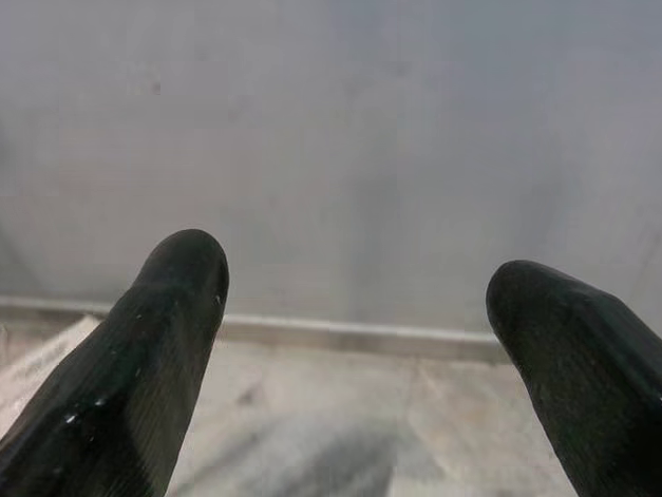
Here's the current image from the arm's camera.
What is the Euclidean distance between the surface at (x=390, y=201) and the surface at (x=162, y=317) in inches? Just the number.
30.1
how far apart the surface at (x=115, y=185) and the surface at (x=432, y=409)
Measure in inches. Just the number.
31.9
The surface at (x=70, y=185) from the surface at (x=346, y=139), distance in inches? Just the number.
22.7
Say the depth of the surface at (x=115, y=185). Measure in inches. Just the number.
34.1
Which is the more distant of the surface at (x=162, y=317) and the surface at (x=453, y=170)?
surface at (x=453, y=170)
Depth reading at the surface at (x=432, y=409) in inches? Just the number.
36.5
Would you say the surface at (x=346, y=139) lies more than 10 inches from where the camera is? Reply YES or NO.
YES
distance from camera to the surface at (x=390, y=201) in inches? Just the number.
32.0
